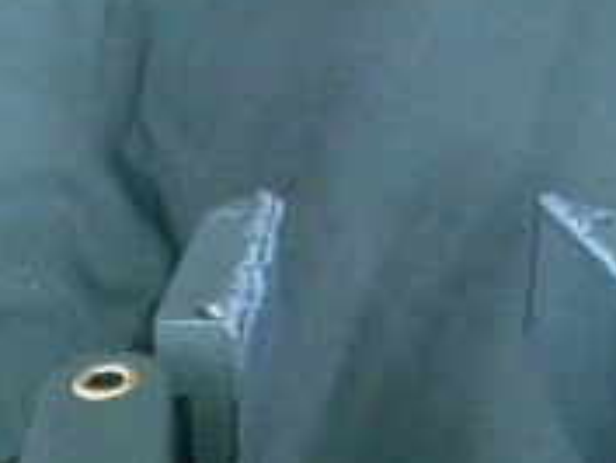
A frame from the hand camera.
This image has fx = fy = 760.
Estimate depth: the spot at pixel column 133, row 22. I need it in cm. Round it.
roughly 16cm

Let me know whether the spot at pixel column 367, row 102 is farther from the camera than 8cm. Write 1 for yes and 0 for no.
1

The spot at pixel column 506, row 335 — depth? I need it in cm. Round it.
roughly 15cm

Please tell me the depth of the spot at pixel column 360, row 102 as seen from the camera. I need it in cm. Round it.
roughly 15cm

